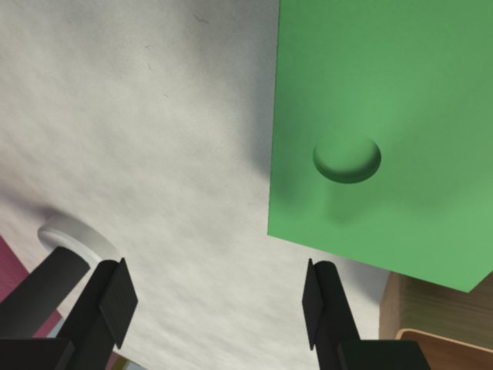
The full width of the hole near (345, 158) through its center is 2.1 cm.
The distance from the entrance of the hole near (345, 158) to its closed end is 0.3 cm.
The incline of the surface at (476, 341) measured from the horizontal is 89 deg.
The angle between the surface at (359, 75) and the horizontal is 0 deg.
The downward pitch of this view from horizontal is 43 deg.
